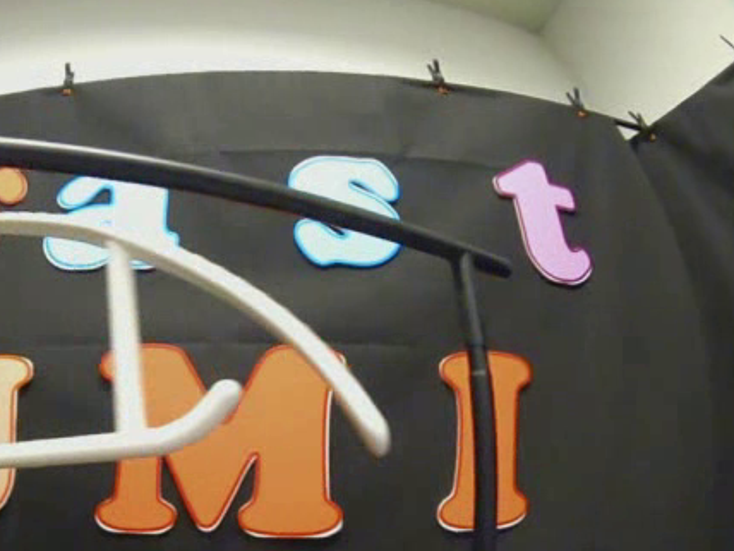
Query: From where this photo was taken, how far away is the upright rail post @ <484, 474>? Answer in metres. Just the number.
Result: 0.36
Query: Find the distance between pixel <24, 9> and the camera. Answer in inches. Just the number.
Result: 50
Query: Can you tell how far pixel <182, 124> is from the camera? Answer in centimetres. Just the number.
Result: 107
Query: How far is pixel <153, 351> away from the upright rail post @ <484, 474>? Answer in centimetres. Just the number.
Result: 61
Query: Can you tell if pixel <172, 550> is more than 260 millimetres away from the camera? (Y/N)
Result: Y
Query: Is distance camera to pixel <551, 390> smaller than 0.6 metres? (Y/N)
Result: N
